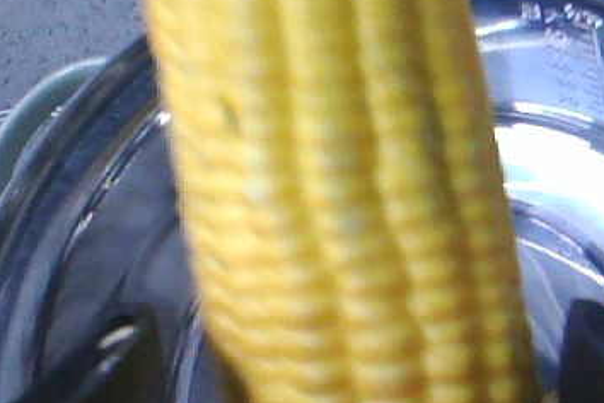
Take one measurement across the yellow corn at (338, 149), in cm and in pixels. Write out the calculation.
Actual size: about 4.1 cm
Edges: (179, 180), (490, 121)
Size in the image = sqrt((490 - 179)^2 + (180 - 121)^2) = 317 px
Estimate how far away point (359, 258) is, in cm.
10.2
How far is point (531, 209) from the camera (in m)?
0.251
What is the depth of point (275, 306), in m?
0.107
